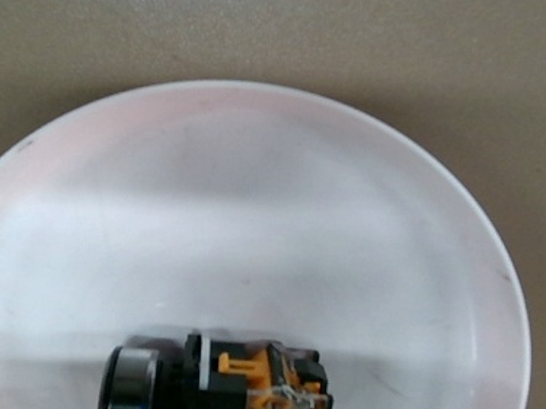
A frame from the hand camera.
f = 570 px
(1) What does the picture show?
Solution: A small black and orange device lying in a round whitish dish on a tan-brown surface.
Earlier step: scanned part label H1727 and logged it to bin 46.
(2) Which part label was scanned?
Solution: H1727
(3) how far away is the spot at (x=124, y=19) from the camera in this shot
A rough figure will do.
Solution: That's 159 millimeters.
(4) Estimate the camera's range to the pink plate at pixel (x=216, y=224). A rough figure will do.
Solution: It's about 172 millimeters away.
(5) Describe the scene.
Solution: A round, whitish dish with a raised rim and a slight pink tint sits on a plain tan-brown surface. Near the bottom edge of the view, a small device with black, orange and clear parts lies on its side in the dish, partly cut off by the frame. The rest of the dish looks empty, apart from a few faint marks.
